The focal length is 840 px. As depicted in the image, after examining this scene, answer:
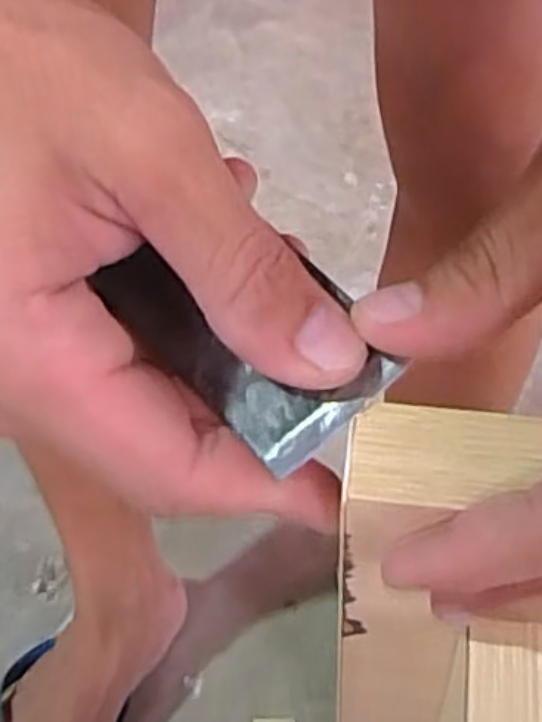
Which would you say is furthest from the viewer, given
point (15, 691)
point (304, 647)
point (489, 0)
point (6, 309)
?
point (304, 647)

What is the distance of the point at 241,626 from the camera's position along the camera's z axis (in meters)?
0.722

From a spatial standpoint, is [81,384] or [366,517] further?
[366,517]

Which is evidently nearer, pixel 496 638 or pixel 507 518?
pixel 507 518

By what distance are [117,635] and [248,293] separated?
51.5 cm

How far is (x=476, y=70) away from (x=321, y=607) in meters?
0.509

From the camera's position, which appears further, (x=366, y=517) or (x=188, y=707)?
(x=188, y=707)

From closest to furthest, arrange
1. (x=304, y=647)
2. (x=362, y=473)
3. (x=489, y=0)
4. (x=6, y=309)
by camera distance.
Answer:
(x=6, y=309) → (x=362, y=473) → (x=489, y=0) → (x=304, y=647)

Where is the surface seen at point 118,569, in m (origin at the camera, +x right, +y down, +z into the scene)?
(-0.111, 0.152, 0.607)

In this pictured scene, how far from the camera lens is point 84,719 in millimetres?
603

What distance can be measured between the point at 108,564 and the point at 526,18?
44.2cm

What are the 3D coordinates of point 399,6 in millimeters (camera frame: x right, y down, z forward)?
(56, -153, 374)

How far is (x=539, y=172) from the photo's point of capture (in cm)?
16.2

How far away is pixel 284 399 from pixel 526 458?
0.170 ft

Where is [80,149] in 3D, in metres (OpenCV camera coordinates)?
(-0.035, -0.039, 0.160)

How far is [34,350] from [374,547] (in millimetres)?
84

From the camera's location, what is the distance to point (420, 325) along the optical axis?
0.561 ft

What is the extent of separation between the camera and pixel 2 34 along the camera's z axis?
0.164 m

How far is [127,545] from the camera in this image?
613 millimetres

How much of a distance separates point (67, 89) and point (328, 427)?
83 millimetres

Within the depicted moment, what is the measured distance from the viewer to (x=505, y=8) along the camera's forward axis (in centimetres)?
33.4

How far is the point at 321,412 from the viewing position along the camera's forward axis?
0.583 feet

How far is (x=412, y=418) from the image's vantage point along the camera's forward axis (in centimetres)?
17.7
